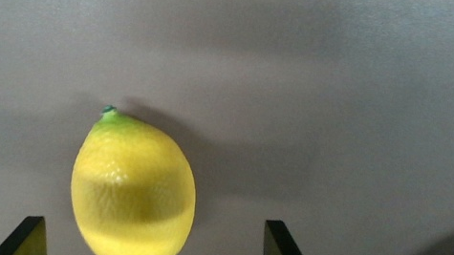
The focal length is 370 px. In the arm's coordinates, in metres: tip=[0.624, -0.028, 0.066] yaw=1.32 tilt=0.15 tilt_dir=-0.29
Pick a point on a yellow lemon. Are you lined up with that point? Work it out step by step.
Yellow lemon: pixel (132, 175)
Going straight down, the gripper lands at: (157, 224)
Offset right in the picture: about -0.011 m
Offset up in the picture: about 0.025 m
Picture right, in the arm's axes = (cos(yaw), sin(yaw)) = (cos(1.32), sin(1.32)) = (0.248, 0.969)
Picture up, in the arm's axes = (-sin(yaw), cos(yaw)) = (-0.969, 0.248)
Move = offset right * picture right + offset up * picture up = -0.011 * (0.248, 0.969) + 0.025 * (-0.969, 0.248) = (-0.027, -0.004) m
Goal = tip + move = (0.624, -0.028) + (-0.027, -0.004) = (0.597, -0.032) m
Length of the move = sqrt((-0.027)^2 + (-0.004)^2) = 0.027 m
Lined up (within 0.02 m)? 0.027 >= 0.02, so no
